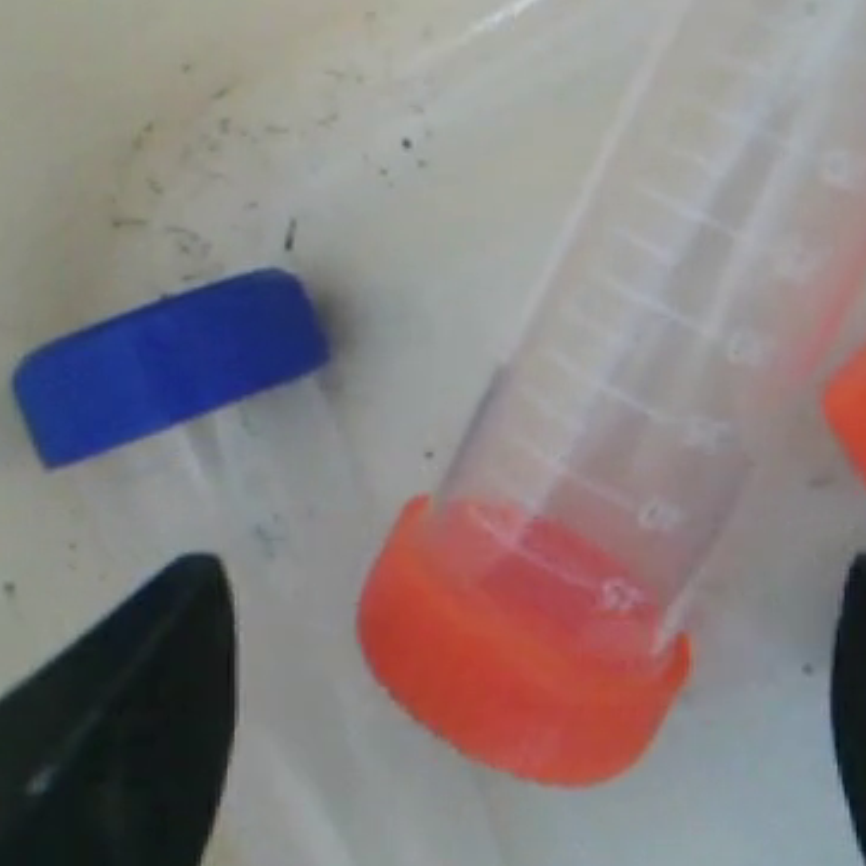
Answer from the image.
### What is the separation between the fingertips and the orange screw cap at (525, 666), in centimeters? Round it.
It measures 1cm.

